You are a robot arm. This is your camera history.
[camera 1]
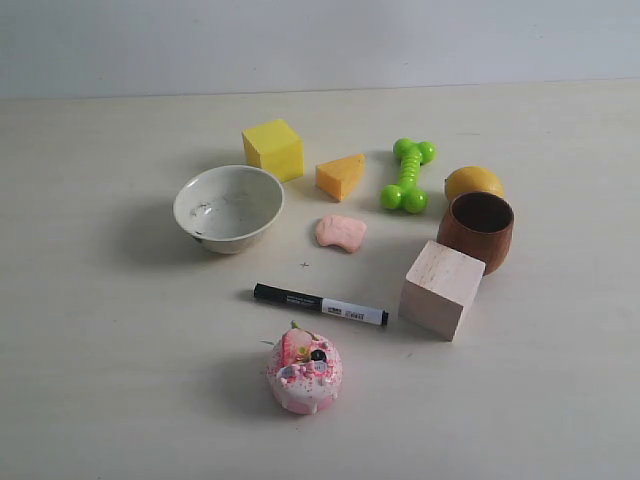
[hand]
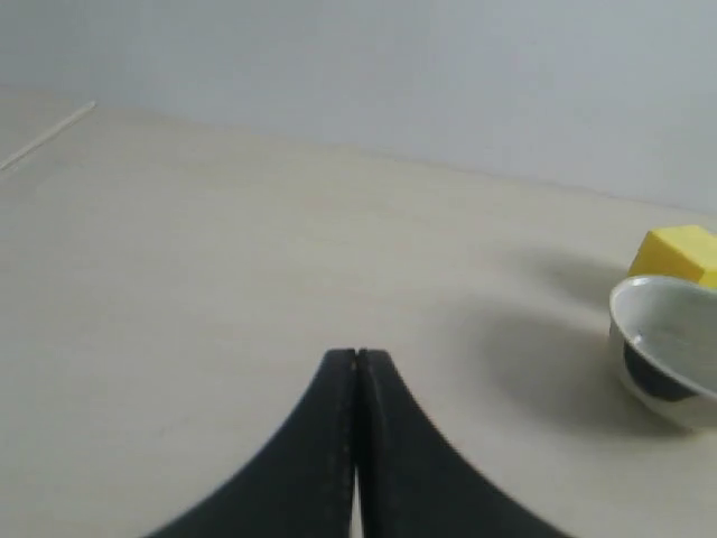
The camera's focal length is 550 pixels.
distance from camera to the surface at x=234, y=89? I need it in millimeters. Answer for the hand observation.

657

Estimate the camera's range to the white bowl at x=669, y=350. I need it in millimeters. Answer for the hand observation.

412

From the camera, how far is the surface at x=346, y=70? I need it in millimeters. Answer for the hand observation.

626

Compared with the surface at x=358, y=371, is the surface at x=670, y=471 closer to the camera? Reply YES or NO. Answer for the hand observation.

NO

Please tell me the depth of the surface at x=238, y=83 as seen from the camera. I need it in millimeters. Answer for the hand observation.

653

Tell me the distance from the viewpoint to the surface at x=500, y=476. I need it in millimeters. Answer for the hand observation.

319

